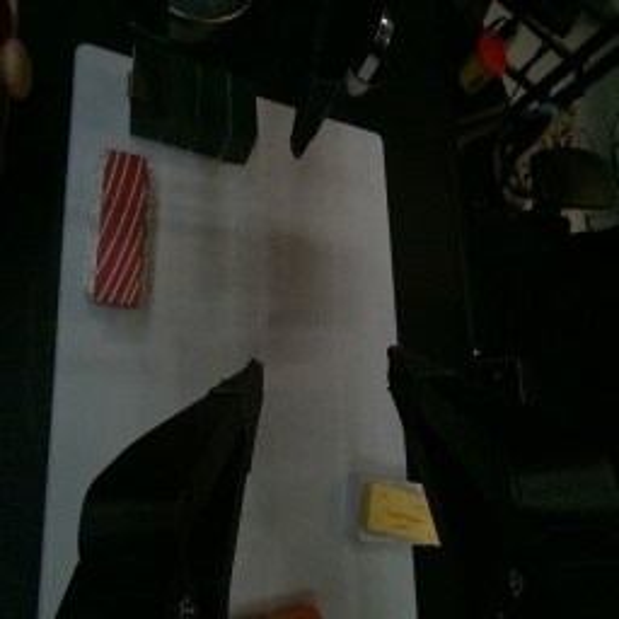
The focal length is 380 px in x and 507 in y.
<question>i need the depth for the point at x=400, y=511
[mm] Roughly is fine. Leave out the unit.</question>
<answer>315</answer>
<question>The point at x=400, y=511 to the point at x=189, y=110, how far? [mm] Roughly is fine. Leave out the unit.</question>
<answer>295</answer>
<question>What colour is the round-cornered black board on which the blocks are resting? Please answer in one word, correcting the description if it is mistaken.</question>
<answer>White</answer>
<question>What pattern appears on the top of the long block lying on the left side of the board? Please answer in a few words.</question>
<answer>Diagonal white stripes</answer>
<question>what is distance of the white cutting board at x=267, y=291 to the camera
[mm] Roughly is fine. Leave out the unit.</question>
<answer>333</answer>
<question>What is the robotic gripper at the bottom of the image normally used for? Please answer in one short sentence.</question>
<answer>It is normally used for grasping and moving objects.</answer>
